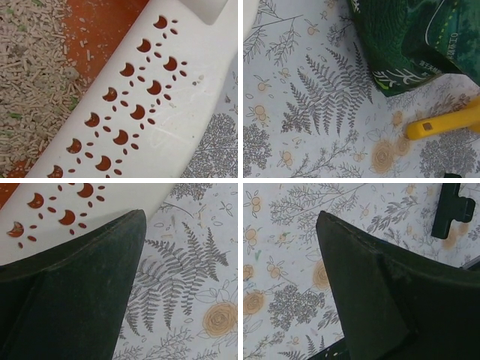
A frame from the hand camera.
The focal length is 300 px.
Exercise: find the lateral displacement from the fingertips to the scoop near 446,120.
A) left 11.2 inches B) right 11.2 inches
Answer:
B)
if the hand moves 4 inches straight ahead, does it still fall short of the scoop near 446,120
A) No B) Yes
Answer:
B)
